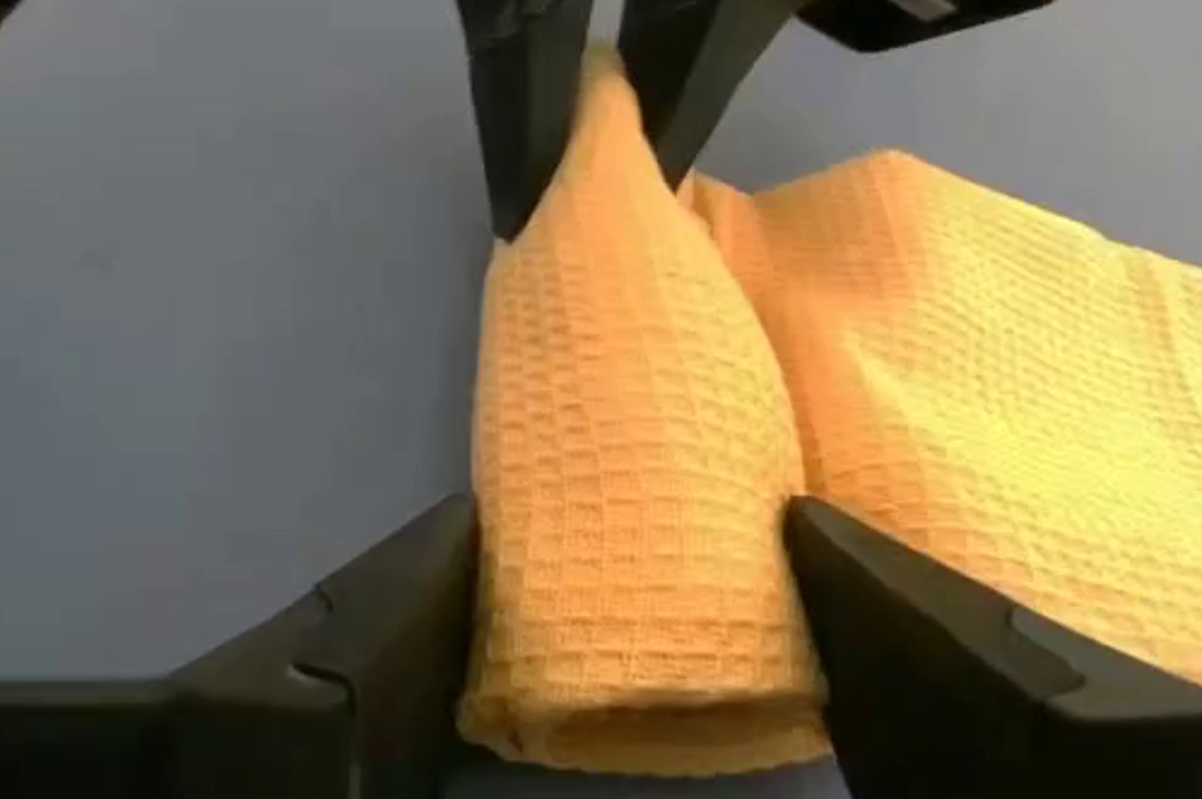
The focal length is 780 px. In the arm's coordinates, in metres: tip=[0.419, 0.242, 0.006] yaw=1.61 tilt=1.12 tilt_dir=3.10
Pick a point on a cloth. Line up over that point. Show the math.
Cloth: pixel (1046, 395)
Spot straight below the gripper: (638, 520)
Error right in the picture ≈ 0.094 m
Error up in the picture ≈ 0.048 m
Picture right, in the arm's axes = (cos(yaw), sin(yaw)) = (cos(1.61), sin(1.61)) = (-0.039, 0.999)
Picture up, in the arm's axes = (-sin(yaw), cos(yaw)) = (-0.999, -0.039)
Move = error right · picture right + error up · picture up = 0.094 · (-0.039, 0.999) + 0.048 · (-0.999, -0.039) = (-0.052, 0.092) m
New position = tip + move = (0.419, 0.242) + (-0.052, 0.092) = (0.367, 0.334) m
Distance to move = √((-0.052)² + 0.092²) = 0.106 m
Already lined up (within 0.02 m)? 0.106 ≥ 0.02, so no
